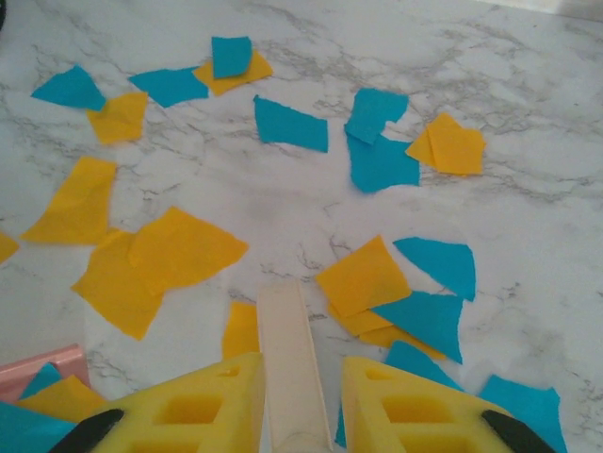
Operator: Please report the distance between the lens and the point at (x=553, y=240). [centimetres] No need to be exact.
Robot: 30 centimetres.
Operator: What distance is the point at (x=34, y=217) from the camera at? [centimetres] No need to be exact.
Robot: 27 centimetres.
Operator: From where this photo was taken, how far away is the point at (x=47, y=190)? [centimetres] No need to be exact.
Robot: 28 centimetres.
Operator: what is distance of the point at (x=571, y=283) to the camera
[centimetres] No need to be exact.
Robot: 28 centimetres.
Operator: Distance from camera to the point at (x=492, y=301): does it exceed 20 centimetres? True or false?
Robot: True.
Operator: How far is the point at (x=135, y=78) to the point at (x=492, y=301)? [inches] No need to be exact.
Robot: 14 inches.
